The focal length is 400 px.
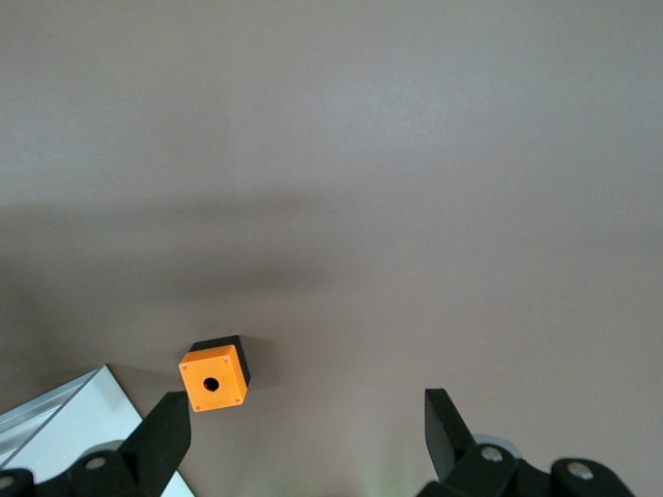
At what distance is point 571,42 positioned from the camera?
0.504 metres

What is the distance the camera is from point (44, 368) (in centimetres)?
61.1

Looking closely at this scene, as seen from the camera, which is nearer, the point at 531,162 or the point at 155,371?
the point at 531,162

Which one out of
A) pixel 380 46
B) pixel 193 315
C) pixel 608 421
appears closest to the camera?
pixel 380 46

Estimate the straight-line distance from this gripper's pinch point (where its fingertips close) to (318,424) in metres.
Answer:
0.527

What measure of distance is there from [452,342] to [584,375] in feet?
0.733

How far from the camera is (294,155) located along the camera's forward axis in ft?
1.760

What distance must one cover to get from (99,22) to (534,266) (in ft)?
2.175

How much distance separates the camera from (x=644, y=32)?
502 mm

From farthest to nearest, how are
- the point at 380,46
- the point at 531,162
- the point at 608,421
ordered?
the point at 608,421
the point at 531,162
the point at 380,46

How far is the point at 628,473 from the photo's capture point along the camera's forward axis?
673 mm

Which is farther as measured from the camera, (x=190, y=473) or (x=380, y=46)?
(x=190, y=473)

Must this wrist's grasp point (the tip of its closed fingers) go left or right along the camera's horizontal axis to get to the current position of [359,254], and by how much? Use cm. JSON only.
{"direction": "right", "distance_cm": 4.8}

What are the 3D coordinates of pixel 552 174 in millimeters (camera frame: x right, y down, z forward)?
(300, -104, 546)

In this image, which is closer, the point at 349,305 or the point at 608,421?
the point at 349,305

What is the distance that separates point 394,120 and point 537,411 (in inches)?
20.09

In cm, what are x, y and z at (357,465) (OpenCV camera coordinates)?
(4.0, 35.9, 66.3)

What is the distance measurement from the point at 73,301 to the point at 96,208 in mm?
149

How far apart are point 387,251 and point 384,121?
176 millimetres

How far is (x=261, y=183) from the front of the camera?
1.789 ft

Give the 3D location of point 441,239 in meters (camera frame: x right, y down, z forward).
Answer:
(0.153, -0.015, 0.567)

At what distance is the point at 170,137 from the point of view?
52.9cm

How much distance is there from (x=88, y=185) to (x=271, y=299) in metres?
0.296

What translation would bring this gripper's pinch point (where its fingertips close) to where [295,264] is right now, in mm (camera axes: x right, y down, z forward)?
(-44, -39, 411)

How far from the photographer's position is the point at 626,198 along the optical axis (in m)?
0.555

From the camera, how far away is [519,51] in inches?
19.94

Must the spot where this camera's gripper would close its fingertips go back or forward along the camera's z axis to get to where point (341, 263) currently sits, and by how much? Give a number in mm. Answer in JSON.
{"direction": "forward", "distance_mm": 411}
